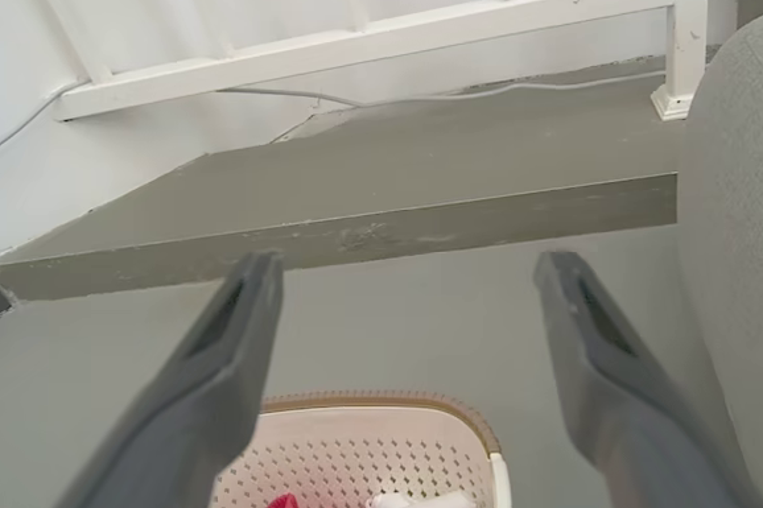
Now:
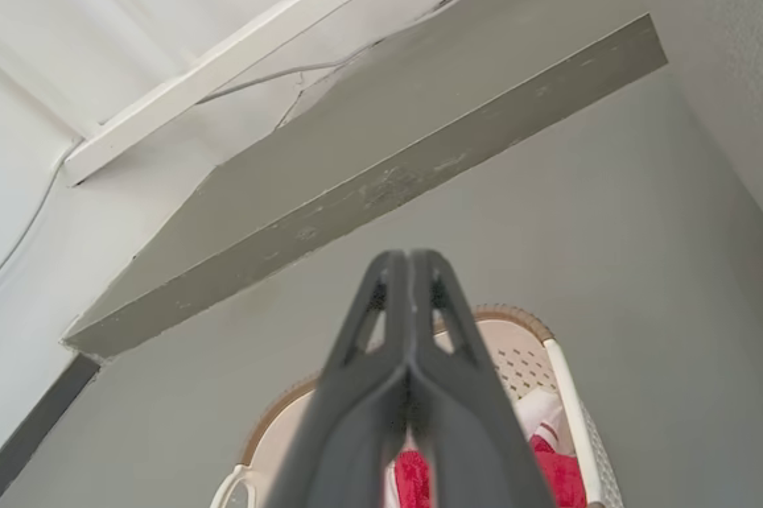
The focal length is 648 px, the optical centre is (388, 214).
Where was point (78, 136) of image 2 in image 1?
[86, 76]
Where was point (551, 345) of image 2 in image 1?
[497, 459]
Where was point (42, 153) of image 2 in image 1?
[43, 79]
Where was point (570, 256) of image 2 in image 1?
[522, 372]
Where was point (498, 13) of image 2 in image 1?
[524, 120]
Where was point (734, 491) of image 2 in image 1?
out of view
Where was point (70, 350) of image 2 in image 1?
out of view
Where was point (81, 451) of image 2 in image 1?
out of view
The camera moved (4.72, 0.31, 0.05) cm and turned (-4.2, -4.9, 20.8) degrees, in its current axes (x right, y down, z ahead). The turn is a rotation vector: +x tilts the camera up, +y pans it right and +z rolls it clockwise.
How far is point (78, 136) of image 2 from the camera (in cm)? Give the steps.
In image 1: (86, 76)
Lens distortion: small
Without the rotation = (86, 76) rotated by (4.2, 4.9, -20.8) degrees = (110, 137)
Parallax in x = 110 - 78 = 32 px
Pixels from centre = 110 - 388 = -278 px
Depth = (focal length * move right - pixels from centre * move ahead) / parallax = (648 * 4.72 - (-278) * 0.05) / 32 = (3058.56 - (-13.9)) / 32 = 3072.46 / 32 = 96.0 cm
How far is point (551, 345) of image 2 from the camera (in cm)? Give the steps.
In image 1: (497, 459)
Lens distortion: small
Without the rotation = (497, 459) rotated by (4.2, 4.9, -20.8) degrees = (623, 348)
Parallax in x = 623 - 551 = 72 px
Pixels from centre = 623 - 388 = 235 px
Depth = (focal length * move right - pixels from centre * move ahead) / parallax = (648 * 4.72 - 235 * 0.05) / 72 = (3058.56 - 11.75) / 72 = 3046.81 / 72 = 42.3 cm
